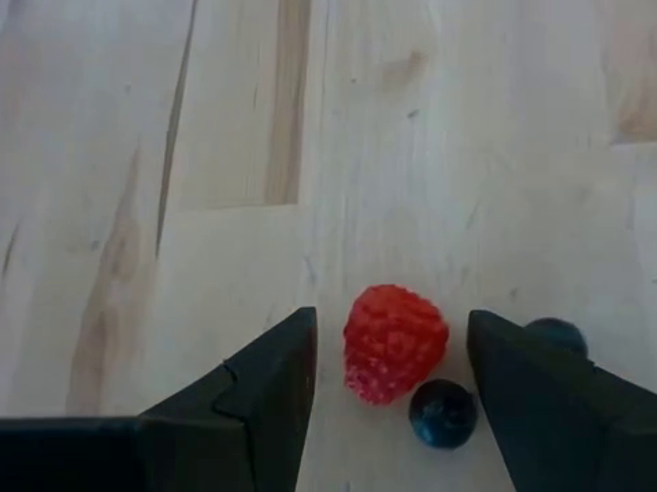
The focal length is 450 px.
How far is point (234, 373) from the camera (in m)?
0.071
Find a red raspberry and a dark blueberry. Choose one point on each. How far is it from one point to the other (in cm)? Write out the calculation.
Red raspberry: pixel (394, 340), depth ≈ 9.7 cm
Dark blueberry: pixel (441, 413), depth ≈ 9.8 cm
Gap across the image ≈ 2.0 cm
Depth gap = 9.8 - 9.7 = 0.1 cm
Total distance = √(gap across the image² + depth gap²) = √(2.0² + 0.1²) = 2.0 cm
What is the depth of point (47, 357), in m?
0.132
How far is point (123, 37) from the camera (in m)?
0.163
